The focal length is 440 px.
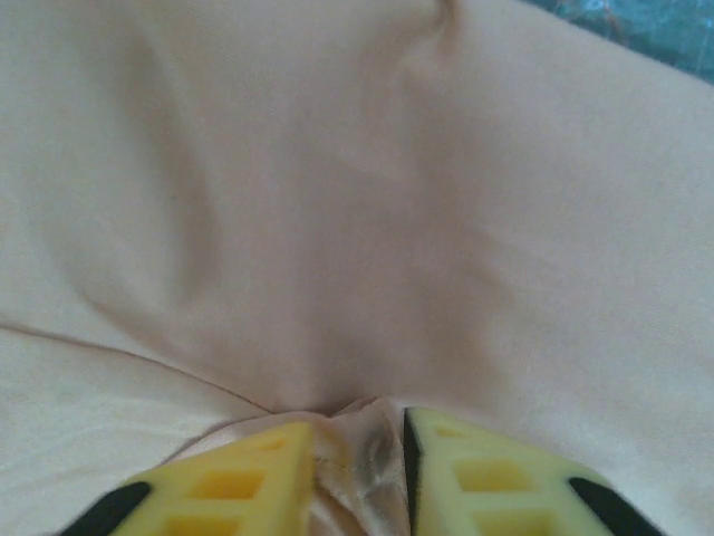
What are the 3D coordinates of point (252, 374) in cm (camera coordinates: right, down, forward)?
(-2.5, 2.7, 11.2)

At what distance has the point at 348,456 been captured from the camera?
0.349 ft

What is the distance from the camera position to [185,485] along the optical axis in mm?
63

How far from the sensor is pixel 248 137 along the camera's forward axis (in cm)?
9.6

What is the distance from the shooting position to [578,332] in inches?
4.27

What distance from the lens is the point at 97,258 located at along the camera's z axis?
10.4 cm

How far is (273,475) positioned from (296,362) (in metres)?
0.046

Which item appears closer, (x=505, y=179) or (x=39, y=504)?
(x=505, y=179)

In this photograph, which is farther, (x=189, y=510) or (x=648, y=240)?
(x=648, y=240)

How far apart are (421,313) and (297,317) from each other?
3.0 centimetres

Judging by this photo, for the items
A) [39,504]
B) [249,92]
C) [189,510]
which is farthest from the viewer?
[39,504]

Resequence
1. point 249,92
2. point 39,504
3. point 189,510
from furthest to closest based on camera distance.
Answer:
point 39,504, point 249,92, point 189,510

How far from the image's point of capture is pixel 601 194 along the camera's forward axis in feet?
0.325

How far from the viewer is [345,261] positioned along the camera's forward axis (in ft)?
0.341

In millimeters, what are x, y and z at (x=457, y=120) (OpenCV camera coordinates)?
(23, -32, 95)

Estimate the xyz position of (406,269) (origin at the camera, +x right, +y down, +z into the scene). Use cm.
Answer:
(1.3, 0.0, 10.4)

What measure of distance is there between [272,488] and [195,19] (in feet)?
0.294

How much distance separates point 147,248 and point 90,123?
30 millimetres

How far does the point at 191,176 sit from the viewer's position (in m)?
0.099

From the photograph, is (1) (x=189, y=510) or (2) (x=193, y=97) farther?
(2) (x=193, y=97)

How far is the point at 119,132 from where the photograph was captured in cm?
9.6

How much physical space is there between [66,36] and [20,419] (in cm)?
9.7

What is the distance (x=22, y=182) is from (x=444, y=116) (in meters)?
0.096
